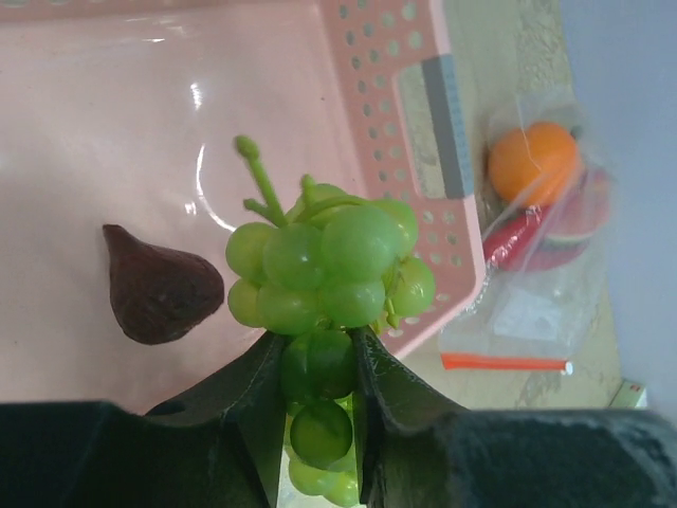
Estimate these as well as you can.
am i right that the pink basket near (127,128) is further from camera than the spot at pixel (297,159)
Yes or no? no
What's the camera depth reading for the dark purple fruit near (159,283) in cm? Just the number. 18.1
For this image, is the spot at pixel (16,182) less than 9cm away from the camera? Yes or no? no
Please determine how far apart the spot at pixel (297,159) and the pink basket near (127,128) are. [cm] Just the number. 9.9
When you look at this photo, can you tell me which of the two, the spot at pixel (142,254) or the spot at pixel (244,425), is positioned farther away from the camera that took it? spot at pixel (142,254)
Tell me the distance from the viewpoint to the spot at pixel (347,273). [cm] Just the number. 11.3
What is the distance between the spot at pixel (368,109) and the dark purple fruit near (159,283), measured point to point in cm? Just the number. 16.7
